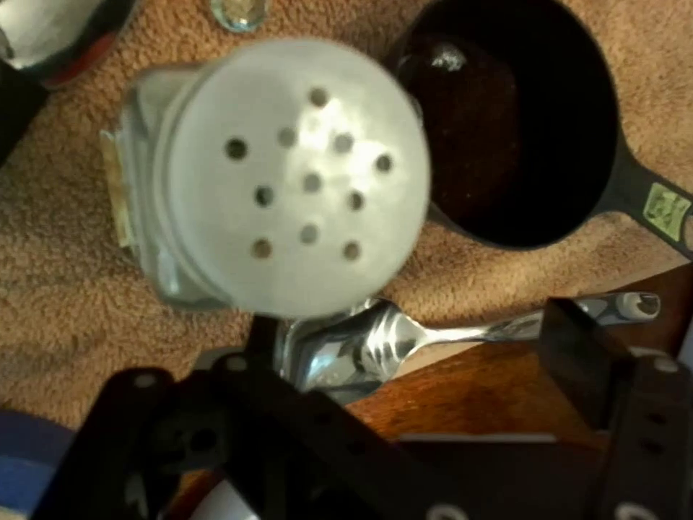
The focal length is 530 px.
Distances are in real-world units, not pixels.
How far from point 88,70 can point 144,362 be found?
89mm

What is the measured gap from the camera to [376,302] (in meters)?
0.195

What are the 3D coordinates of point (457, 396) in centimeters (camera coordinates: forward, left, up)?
(23.7, -4.9, -6.0)

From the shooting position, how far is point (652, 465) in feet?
0.273

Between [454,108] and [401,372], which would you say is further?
[401,372]

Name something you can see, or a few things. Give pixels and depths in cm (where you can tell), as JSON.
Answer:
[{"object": "steel utensil", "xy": [395, 336], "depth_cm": 19.3}, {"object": "black measuring cup", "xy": [509, 122], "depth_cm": 21.4}, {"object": "glass shaker", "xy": [292, 180]}]

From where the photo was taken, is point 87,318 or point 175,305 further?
point 87,318

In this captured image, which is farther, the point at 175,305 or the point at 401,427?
the point at 401,427

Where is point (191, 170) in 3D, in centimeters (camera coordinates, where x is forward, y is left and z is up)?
(6.8, 2.0, 1.2)

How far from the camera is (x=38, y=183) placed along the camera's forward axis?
14.6 cm

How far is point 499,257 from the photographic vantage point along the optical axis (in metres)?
0.222

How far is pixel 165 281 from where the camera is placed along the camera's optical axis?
90 mm

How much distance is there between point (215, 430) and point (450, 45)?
0.507 feet

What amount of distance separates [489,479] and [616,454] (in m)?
0.019

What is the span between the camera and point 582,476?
0.090 meters

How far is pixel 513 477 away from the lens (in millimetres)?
89

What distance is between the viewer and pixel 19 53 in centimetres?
12.7
